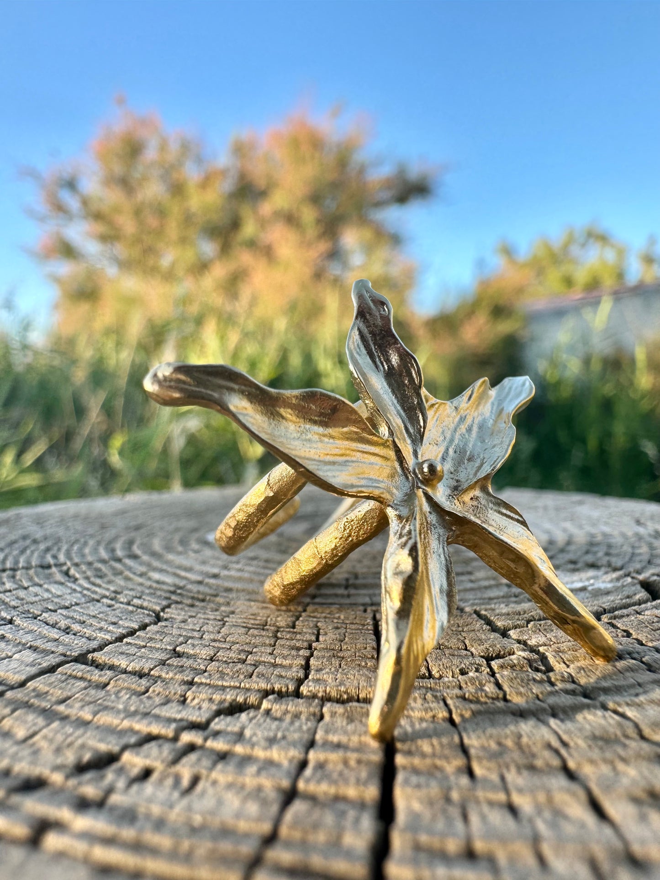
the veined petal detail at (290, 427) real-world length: 2.3 centimetres
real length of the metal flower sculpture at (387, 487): 4.6 centimetres
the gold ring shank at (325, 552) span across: 0.3 centimetres
